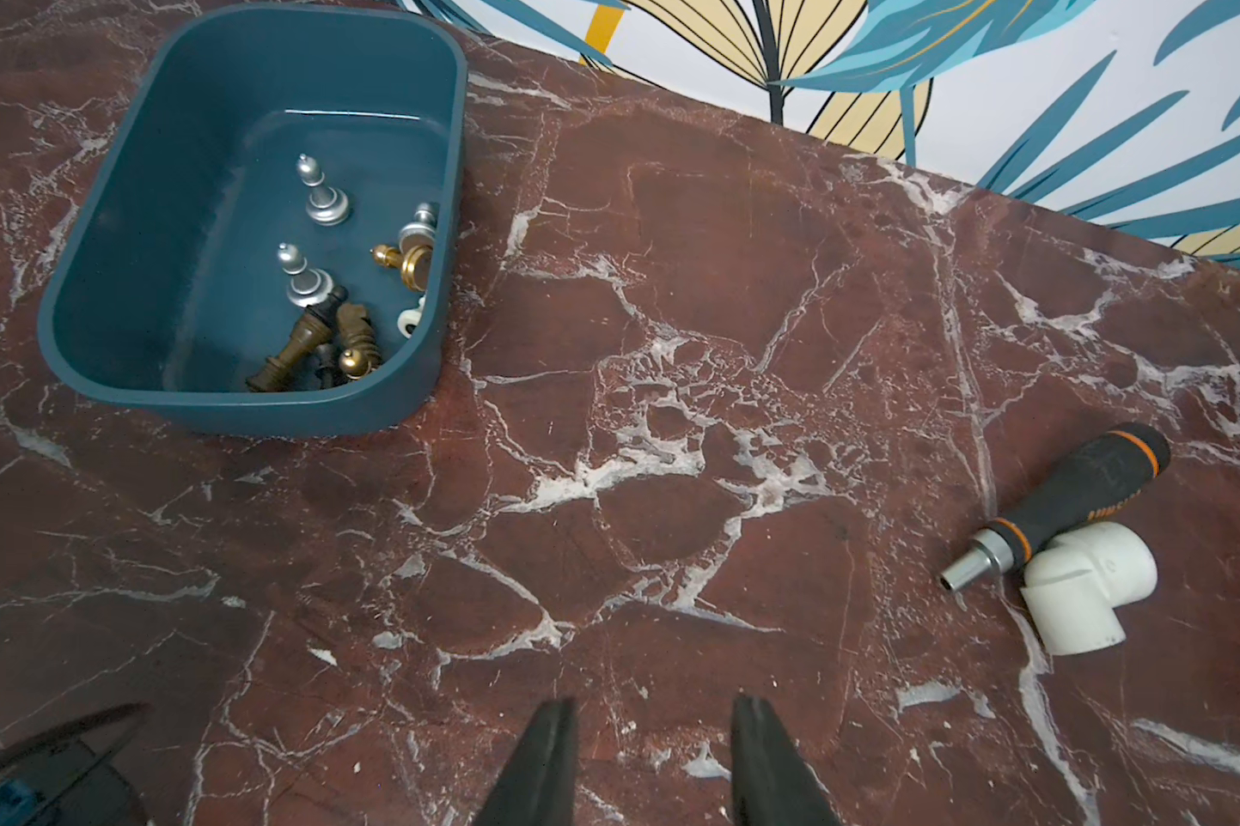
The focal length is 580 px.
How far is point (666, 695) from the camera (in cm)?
27.3
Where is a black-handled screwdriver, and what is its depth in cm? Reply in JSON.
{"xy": [1081, 488], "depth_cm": 31.1}
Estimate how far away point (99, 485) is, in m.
0.284
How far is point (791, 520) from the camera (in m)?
0.315
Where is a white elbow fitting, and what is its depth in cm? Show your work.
Pixel: (1091, 590)
Edge pixels: (1028, 610), (1156, 566)
Span in the image = √((1156 − 1028)² + (610 − 566)²) = 135 px
Real span ≈ 6.4 cm
Depth = focal length × real span / span in the image = 580 × 6.4 / 135 = 27.5 cm
